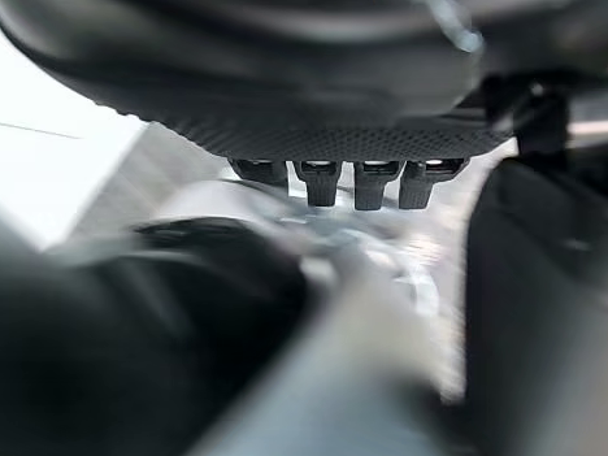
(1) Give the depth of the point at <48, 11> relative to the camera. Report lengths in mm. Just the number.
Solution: 51
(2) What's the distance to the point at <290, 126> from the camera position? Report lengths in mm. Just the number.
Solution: 70
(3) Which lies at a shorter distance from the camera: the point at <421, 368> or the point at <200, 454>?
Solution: point at <200, 454>
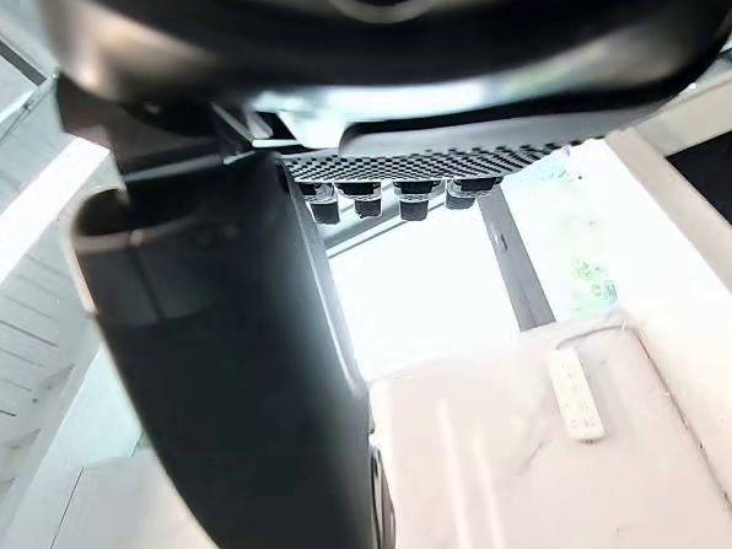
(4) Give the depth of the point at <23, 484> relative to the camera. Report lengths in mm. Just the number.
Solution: 1387
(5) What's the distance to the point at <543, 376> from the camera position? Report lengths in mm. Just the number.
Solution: 930
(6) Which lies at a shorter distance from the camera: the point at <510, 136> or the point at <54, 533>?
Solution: point at <510, 136>
